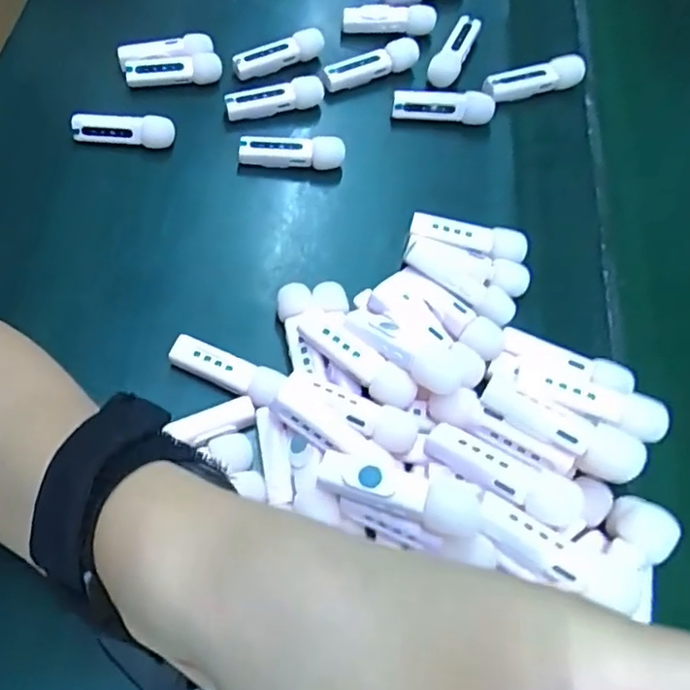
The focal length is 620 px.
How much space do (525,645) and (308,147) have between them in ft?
1.01

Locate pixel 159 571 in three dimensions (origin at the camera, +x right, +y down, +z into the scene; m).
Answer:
(-0.039, 0.046, 0.127)

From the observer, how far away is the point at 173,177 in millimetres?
374

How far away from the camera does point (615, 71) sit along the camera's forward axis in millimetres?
1186

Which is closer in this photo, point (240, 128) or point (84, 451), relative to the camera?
point (84, 451)

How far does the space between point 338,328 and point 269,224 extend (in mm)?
89

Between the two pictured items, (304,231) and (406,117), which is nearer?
(304,231)

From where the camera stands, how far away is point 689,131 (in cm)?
129.2

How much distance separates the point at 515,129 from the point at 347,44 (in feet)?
0.44

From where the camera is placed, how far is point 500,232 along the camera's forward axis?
0.36m

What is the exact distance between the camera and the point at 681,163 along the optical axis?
4.499 feet

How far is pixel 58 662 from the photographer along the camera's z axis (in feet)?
0.86

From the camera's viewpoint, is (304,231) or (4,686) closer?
(4,686)

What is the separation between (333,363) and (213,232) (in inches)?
4.60

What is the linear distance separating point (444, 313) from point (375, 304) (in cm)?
3.8

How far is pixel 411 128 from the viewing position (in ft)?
1.33

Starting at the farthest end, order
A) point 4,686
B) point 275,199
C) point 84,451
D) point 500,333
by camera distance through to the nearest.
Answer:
point 275,199 → point 500,333 → point 4,686 → point 84,451

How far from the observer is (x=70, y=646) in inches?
10.43

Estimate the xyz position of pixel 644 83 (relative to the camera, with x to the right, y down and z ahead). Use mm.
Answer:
(539, -488, 1207)

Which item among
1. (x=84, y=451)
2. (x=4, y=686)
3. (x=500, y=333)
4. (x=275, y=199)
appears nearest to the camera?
(x=84, y=451)

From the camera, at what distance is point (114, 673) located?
26.7 cm

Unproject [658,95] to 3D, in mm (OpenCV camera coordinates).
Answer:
(569, -471, 1225)

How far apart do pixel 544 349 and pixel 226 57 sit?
269mm
